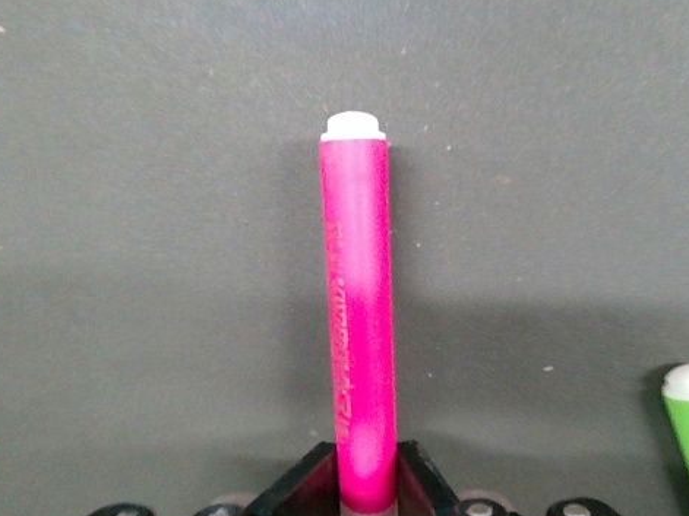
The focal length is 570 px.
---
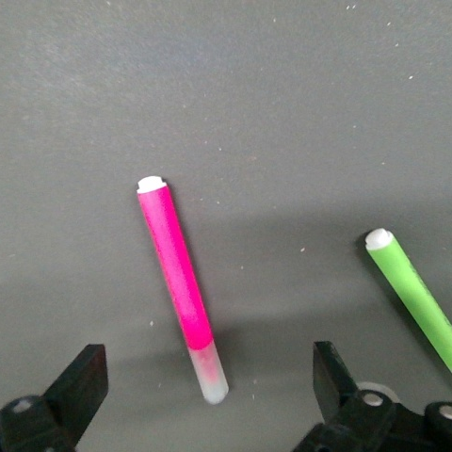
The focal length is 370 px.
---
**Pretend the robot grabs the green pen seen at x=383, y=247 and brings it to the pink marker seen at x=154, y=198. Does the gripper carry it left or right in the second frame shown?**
left

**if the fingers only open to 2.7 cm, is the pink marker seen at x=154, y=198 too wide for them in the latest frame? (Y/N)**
N

